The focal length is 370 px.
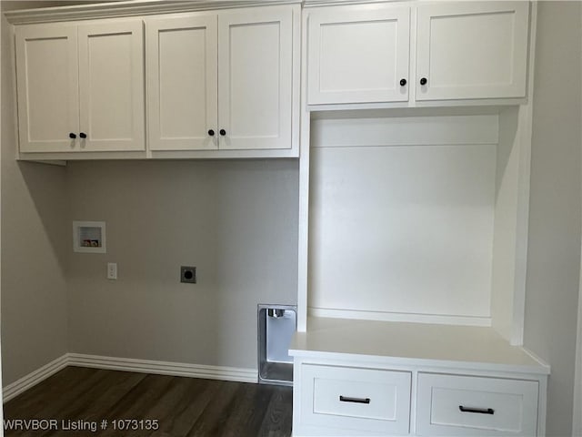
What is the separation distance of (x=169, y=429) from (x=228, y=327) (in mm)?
667

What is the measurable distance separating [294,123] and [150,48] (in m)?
0.89

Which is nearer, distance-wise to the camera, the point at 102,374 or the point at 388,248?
the point at 388,248

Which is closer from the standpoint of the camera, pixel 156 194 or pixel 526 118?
pixel 526 118

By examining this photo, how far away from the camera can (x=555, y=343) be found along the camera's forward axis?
1436mm

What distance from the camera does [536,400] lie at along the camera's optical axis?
1528 mm

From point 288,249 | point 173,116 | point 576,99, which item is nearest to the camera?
point 576,99

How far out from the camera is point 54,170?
96.7 inches

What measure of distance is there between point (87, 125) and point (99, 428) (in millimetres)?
1660

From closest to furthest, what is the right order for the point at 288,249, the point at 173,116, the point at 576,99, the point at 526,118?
the point at 576,99 < the point at 526,118 < the point at 173,116 < the point at 288,249

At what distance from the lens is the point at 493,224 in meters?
1.94

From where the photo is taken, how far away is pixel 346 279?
2.07 metres

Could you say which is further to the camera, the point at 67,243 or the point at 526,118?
the point at 67,243

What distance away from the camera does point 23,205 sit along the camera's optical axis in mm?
2238

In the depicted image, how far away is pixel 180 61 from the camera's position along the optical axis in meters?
1.93

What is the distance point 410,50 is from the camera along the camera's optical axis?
5.57 feet

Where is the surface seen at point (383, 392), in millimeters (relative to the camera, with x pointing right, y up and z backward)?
(410, -774, -1624)

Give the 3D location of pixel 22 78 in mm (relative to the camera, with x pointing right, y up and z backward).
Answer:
(-1553, 807, -2111)

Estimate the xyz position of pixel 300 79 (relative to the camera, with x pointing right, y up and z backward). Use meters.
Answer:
(0.05, 0.69, -1.81)

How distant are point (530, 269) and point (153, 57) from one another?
7.00ft

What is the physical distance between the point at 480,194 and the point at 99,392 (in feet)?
8.37

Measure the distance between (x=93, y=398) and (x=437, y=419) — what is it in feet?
6.47

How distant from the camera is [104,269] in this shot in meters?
2.55
